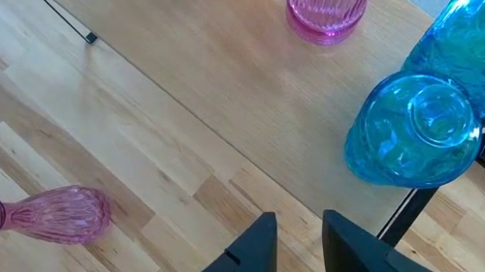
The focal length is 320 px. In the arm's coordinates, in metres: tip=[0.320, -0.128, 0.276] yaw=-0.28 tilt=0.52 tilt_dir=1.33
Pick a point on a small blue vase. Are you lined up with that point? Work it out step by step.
Small blue vase: pixel (413, 140)
Spot straight below the gripper: (283, 220)
Error right in the image ≈ 0.063 m
Error up in the image ≈ 0.042 m
Image right, in the arm's axes = (cos(yaw), sin(yaw)) = (cos(-0.28), sin(-0.28)) = (0.961, -0.276)
Image up, in the arm's axes = (-sin(yaw), cos(yaw)) = (0.276, 0.961)
Move = error right × image right + error up × image up = 0.063 × (0.961, -0.276) + 0.042 × (0.276, 0.961) = (0.072, 0.023) m
Target = tip + move = (0.320, -0.128) + (0.072, 0.023) = (0.392, -0.105) m
Length of the move = √(0.072² + 0.023²) = 0.076 m
Lined up (within 0.02 m)? 0.076 ≥ 0.02, so no
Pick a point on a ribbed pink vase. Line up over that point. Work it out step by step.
Ribbed pink vase: pixel (323, 15)
Spot straight below the gripper: (283, 220)
Error right in the image ≈ 0.027 m
Error up in the image ≈ 0.155 m
Image right, in the arm's axes = (cos(yaw), sin(yaw)) = (cos(-0.28), sin(-0.28)) = (0.961, -0.276)
Image up, in the arm's axes = (-sin(yaw), cos(yaw)) = (0.276, 0.961)
Move = error right × image right + error up × image up = 0.027 × (0.961, -0.276) + 0.155 × (0.276, 0.961) = (0.069, 0.142) m
Target = tip + move = (0.320, -0.128) + (0.069, 0.142) = (0.389, 0.014) m
Length of the move = √(0.069² + 0.142²) = 0.158 m
Lined up to begin with (within 0.02 m)? 0.158 ≥ 0.02, so no
